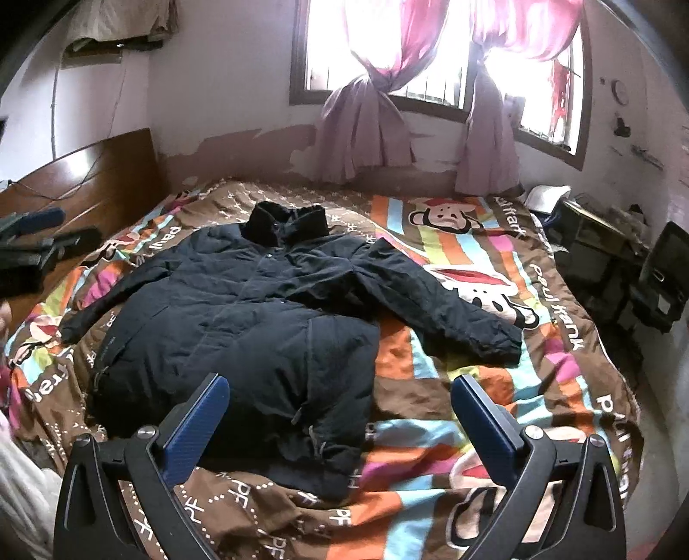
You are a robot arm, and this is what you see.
Which is nearer in depth, the spot at pixel (395,382) or the spot at pixel (293,309)?
(A) the spot at pixel (293,309) (B) the spot at pixel (395,382)
=> B
depth from camera for the spot at pixel (219,466)
(A) 98 mm (B) 491 mm (C) 167 mm (D) 287 mm
=> D
Distance, the spot at pixel (395,382) to the spot at pixel (293,309)?
(A) 125 mm (B) 220 mm
=> B
